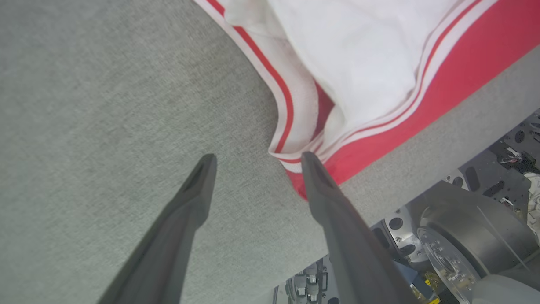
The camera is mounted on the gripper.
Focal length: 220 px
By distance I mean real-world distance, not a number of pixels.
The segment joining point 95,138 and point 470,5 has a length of 9 inches.
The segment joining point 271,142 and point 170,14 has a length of 4 inches.
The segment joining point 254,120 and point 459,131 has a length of 6 inches.
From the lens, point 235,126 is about 5 inches away.
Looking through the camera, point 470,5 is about 4 inches away.
